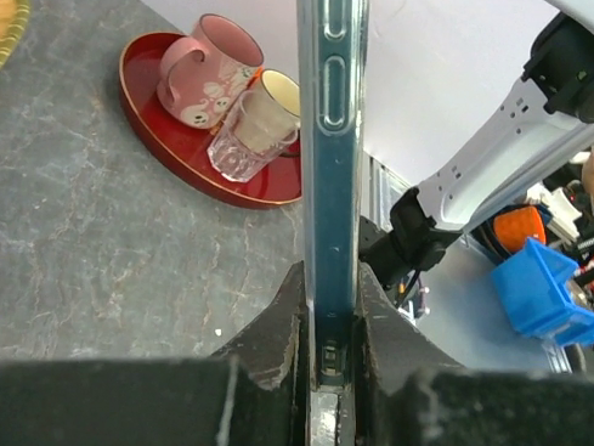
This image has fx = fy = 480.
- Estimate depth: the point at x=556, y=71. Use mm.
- 424 millimeters
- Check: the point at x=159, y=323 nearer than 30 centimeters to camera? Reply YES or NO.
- NO
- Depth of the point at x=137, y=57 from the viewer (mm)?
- 624 millimeters
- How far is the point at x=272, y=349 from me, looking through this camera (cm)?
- 8.1 centimeters
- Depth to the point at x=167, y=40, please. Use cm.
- 66.5 centimeters
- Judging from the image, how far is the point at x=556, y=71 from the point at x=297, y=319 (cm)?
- 44.0 centimeters
